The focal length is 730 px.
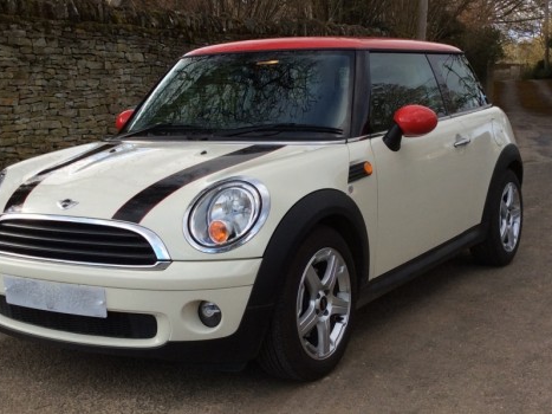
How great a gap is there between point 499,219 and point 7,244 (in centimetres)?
350

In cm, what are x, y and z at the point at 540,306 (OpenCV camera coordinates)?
(163, 61, 456)

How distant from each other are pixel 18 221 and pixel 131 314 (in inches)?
28.6

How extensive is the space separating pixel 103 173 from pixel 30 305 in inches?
28.2

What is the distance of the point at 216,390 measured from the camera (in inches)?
135

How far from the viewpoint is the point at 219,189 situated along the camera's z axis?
320 centimetres

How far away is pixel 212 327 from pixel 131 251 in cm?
47

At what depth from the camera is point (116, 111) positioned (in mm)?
12044

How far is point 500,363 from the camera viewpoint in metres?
3.69

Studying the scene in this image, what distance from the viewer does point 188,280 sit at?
2.99 m

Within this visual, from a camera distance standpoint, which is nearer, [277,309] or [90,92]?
[277,309]

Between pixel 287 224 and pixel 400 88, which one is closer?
pixel 287 224

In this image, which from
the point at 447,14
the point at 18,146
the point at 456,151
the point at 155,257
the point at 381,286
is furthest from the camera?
the point at 447,14

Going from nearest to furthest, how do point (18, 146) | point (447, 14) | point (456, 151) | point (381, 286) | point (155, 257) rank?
point (155, 257) → point (381, 286) → point (456, 151) → point (18, 146) → point (447, 14)

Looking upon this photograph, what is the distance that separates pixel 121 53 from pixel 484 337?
9292mm

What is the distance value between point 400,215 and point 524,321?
1000 millimetres

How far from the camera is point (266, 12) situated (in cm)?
1819

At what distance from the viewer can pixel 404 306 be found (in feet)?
15.3

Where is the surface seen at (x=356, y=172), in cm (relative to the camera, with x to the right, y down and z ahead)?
(41, -18, 374)

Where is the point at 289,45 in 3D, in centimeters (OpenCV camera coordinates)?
(8, -96, 436)

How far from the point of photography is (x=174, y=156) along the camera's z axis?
3.68 metres

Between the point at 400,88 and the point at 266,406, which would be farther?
the point at 400,88

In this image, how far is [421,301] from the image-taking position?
4780 mm
